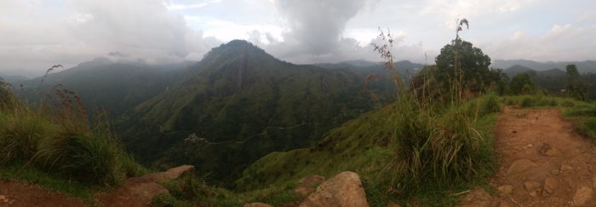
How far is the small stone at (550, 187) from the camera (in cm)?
451.0
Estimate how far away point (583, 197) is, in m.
4.223
